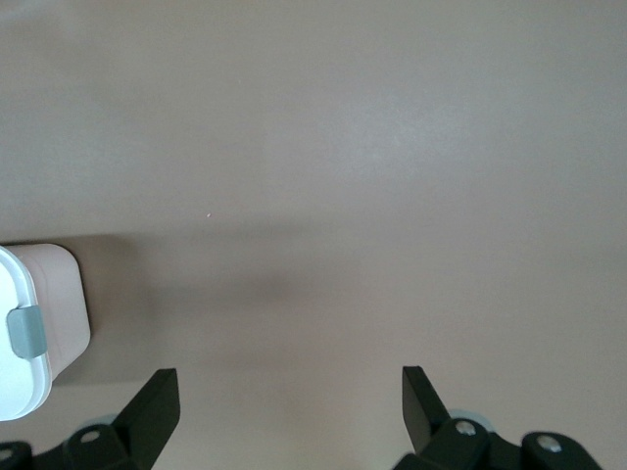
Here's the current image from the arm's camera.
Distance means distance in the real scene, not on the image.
1. Kindly provide the distance between pixel column 608, row 156 and pixel column 21, row 230. Use a full sentence.
Measured in 3D, the distance from pixel column 608, row 156 to pixel column 21, row 230 is 92.1 centimetres.
2. Is the camera more than 99 centimetres away from pixel column 21, row 230?
no
3. Is pixel column 392, row 160 more distant from the camera than 120 centimetres?
no
4. how far apart pixel column 392, row 160 and pixel column 79, row 315
Use a full sentence.
The vector from pixel column 392, row 160 to pixel column 79, row 315 has a length of 54.4 centimetres.
5. dist pixel column 489, row 427 to pixel column 379, row 222? Reply in plain English.
Straight-line distance, pixel column 489, row 427 to pixel column 379, row 222: 39.9 centimetres.
6. Is pixel column 489, row 427 located more distant from the camera compared to pixel column 288, row 48?
yes
